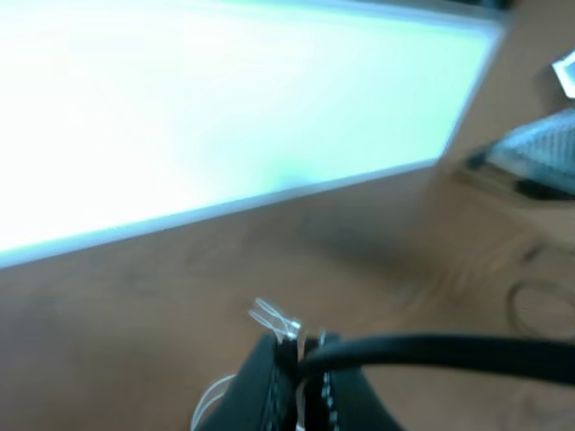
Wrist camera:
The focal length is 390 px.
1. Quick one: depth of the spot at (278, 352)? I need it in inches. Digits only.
3.2
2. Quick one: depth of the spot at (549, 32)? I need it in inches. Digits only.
31.8
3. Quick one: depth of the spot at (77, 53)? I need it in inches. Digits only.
17.9
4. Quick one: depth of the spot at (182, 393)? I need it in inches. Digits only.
17.9
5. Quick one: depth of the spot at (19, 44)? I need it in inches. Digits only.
16.6
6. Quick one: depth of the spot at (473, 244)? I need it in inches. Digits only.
32.3
